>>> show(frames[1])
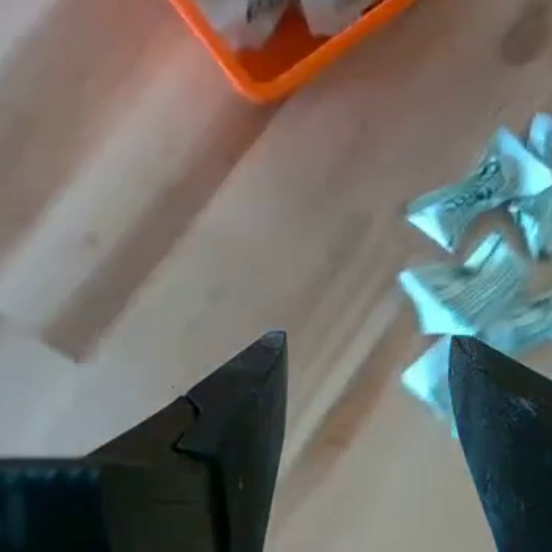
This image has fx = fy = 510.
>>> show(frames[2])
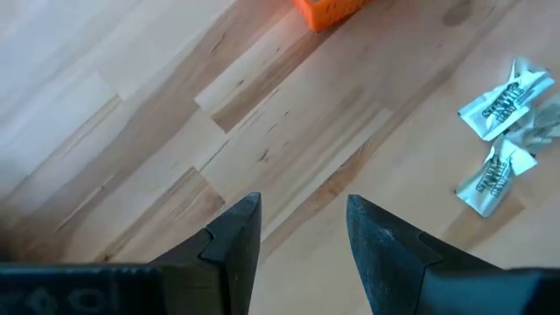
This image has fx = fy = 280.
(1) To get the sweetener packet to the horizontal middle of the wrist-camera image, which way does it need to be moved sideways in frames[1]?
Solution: left
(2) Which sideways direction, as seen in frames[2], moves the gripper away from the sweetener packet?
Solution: left
